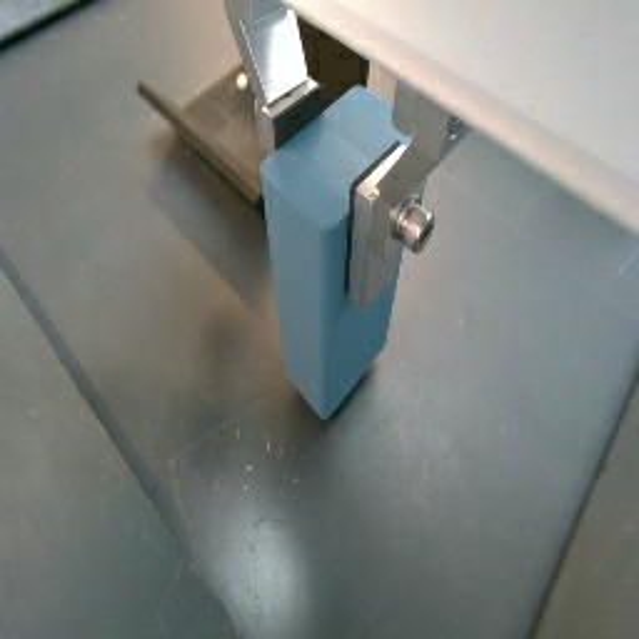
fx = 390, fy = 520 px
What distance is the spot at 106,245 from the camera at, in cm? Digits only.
25.7
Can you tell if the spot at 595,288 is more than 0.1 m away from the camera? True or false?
true
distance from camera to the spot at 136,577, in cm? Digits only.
15.5
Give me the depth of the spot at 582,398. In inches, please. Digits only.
8.5
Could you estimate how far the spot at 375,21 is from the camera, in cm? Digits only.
8.0
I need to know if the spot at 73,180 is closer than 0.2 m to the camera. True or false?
false
